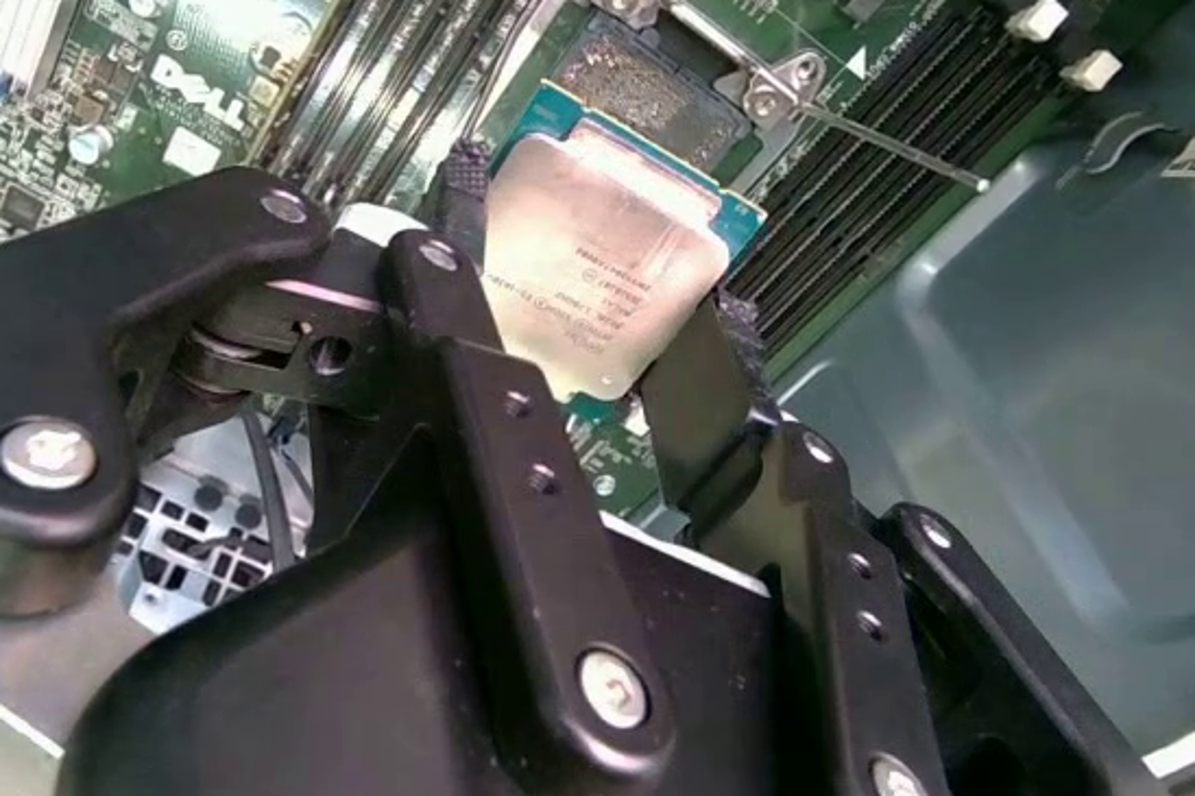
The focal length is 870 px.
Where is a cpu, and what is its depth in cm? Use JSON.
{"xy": [596, 249], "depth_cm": 14.4}
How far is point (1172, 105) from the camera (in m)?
0.20
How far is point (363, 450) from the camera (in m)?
0.10
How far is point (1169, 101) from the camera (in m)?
0.20
